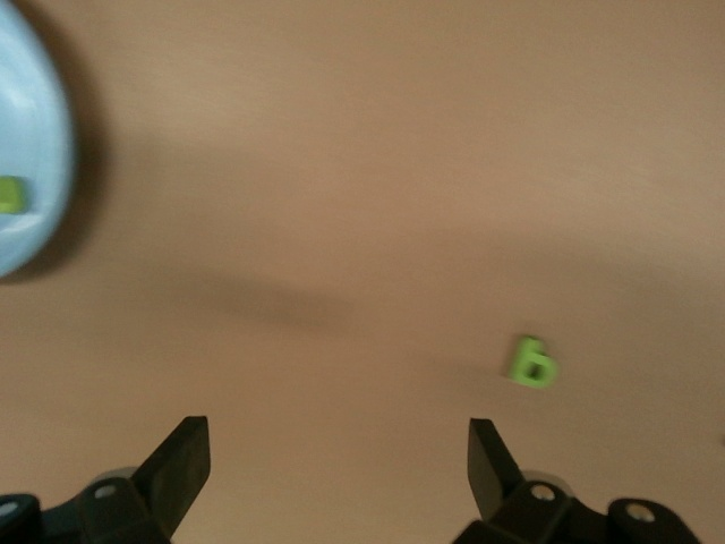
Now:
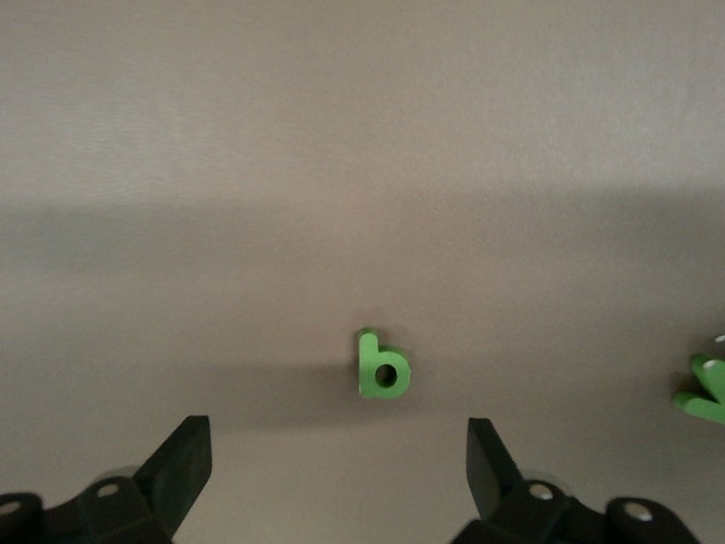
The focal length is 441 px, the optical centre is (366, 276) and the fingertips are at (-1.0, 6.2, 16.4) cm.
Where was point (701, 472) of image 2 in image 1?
out of view
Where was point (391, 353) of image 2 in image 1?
[545, 356]
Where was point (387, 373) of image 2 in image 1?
[533, 369]
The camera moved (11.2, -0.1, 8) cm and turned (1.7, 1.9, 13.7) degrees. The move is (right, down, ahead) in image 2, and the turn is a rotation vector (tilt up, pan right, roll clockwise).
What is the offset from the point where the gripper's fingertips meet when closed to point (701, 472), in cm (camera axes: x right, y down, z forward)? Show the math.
Match in image 1: out of view, so can't triangulate
Depth by eye ≈ 22.6 cm
Right of the camera ≈ 17.4 cm
Down from the camera ≈ 10.1 cm
Offset = (right, down, depth) − fingertips = (17.4, 10.1, 22.6) − (-1.0, 6.2, 16.4) = (18.4, 3.9, 6.2) cm
Between the fingers? no
